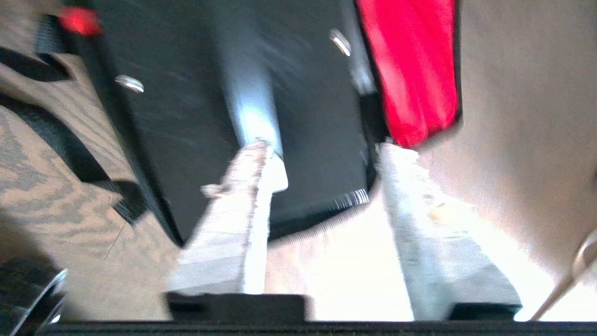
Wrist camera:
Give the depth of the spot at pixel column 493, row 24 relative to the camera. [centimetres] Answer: Roughly 36.7 cm.
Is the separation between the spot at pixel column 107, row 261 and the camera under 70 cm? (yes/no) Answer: Yes.
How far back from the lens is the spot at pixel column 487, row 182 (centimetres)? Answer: I'd say 44.3 cm.
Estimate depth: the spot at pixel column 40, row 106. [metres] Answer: Roughly 0.307 m.
